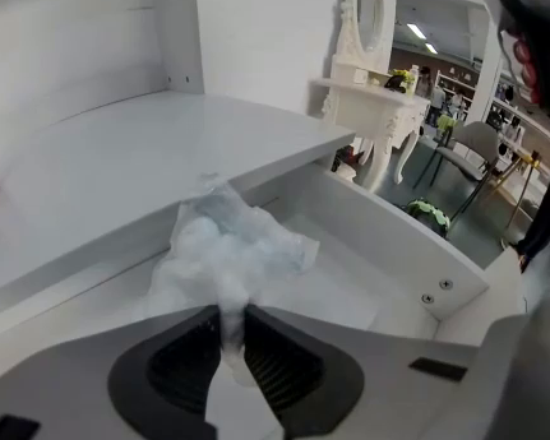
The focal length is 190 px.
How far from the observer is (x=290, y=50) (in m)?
0.720

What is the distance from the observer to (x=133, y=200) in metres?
0.093

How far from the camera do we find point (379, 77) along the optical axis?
1084 millimetres

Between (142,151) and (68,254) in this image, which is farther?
(142,151)

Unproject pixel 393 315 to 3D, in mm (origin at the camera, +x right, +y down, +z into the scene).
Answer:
(133, 102, 192)

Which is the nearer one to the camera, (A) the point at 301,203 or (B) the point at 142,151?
(B) the point at 142,151

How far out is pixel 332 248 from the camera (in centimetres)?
25.0

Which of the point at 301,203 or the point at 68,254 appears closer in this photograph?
the point at 68,254

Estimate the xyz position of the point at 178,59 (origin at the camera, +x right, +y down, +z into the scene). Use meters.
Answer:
(-0.230, -0.425, 0.366)

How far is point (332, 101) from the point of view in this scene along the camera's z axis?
2.980ft

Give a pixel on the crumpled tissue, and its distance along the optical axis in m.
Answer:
(230, 253), 0.113 m

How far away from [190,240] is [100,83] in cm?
61.4

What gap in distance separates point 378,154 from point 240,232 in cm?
97.1

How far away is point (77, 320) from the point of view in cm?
11.9

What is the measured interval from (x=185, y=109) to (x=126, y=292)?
0.289m

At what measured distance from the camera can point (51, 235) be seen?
2.48 inches

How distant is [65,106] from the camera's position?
276mm

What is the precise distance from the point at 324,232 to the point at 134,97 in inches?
24.63
